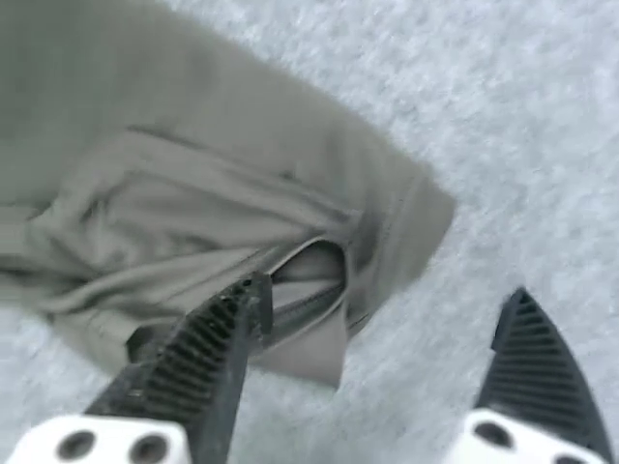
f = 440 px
Input: Give me the range from the camera to point column 108, row 266.
Output: 0.184 m
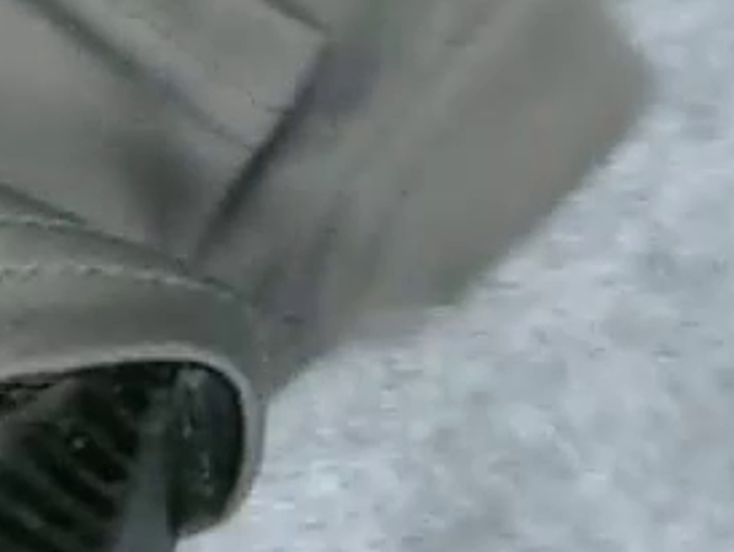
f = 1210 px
Input: Give me the range from the camera to point column 553, row 521.
Output: 0.226 m
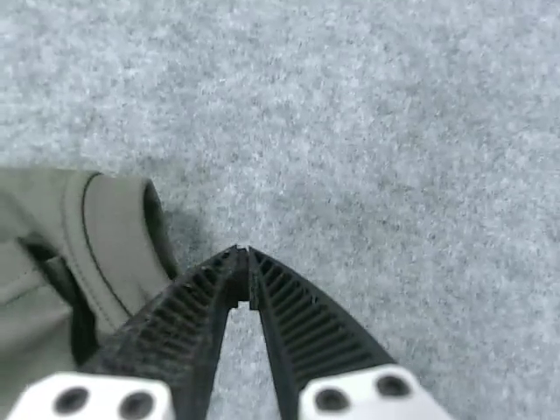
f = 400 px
Input: Give me the range from the camera to point column 363, row 310.
Output: 0.168 m
